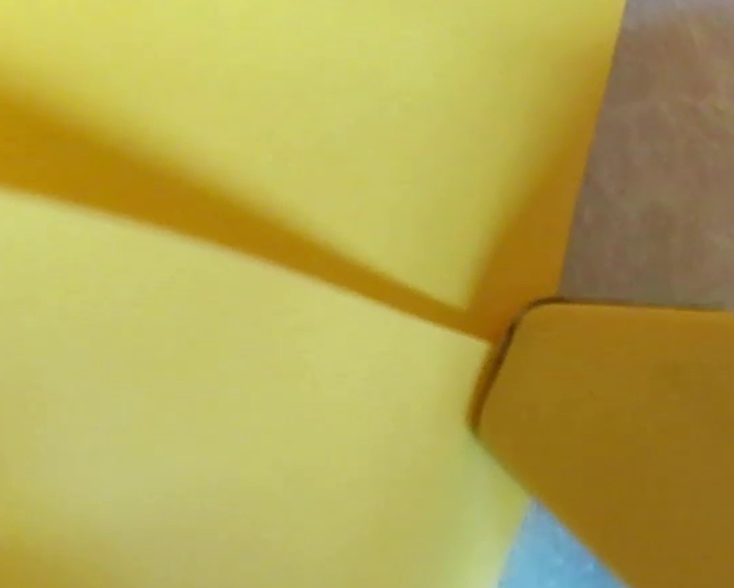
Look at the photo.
Determine the distance from the point at [584, 413] to the folded sheet at [89, 363]. Use a full sentence. The estimated distance from the folded sheet at [89, 363] to the point at [584, 413] is 4.4 cm.
Of the point at [395, 492] and the folded sheet at [89, 363], which sits deeper in the scene? Use a full sentence. Comparing how far the point at [395, 492] and the folded sheet at [89, 363] are from the camera, the farther is the point at [395, 492].
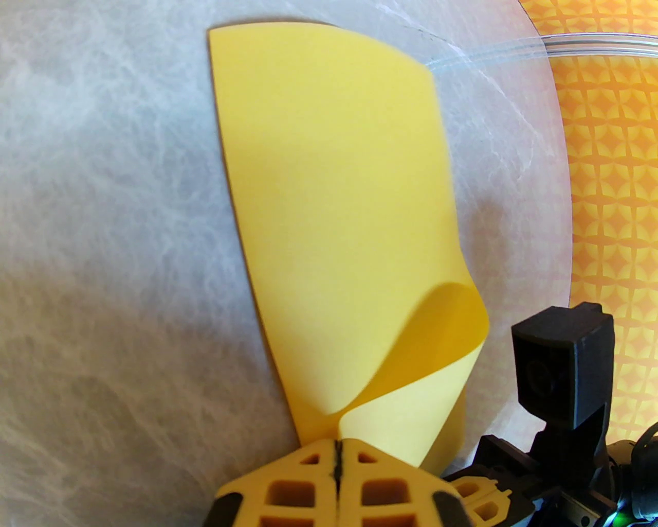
Determine the distance from the point at [543, 39] to the paper at [334, 206]. Use a full sentence. The estimated distance from the paper at [334, 206] to the point at [543, 39] is 69.2 cm.
Of the point at [514, 81] and the paper at [334, 206], which sits deeper in the scene? Use a full sentence. Comparing how far the point at [514, 81] and the paper at [334, 206] are from the camera, the farther is the point at [514, 81].
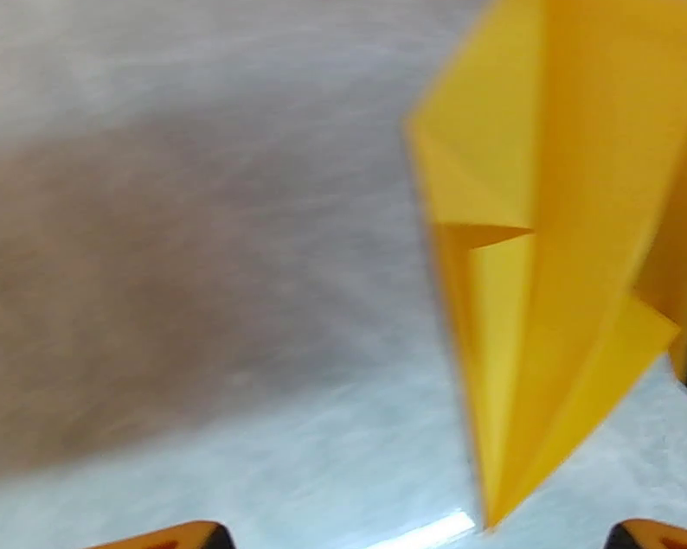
Determine the distance from the point at [254, 487] to the plane at [561, 209]. Use a full sentence. The estimated distance from the plane at [561, 209] to the point at [254, 487] is 13.0 cm.
Of the point at [126, 446] and the plane at [561, 209], which sits deeper in the scene? Use a full sentence. Comparing how far the point at [126, 446] and the plane at [561, 209] are from the camera, the farther is the plane at [561, 209].
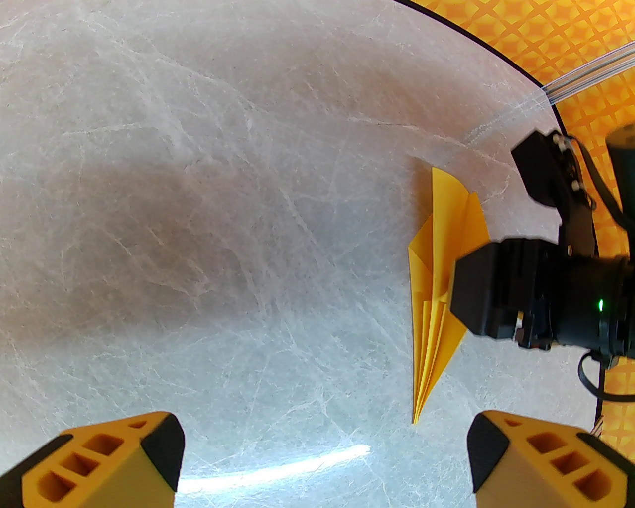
Determine the distance from the point at [139, 239] to the plane at [432, 297]. Use a full sentence. The estimated distance from the plane at [432, 297] to the point at [139, 239] is 21.1 cm.
Of the point at [468, 264] and the point at [347, 33], which sits deeper in the scene? Use a full sentence. Comparing how far the point at [468, 264] and the point at [347, 33] are from the camera, the farther is the point at [347, 33].
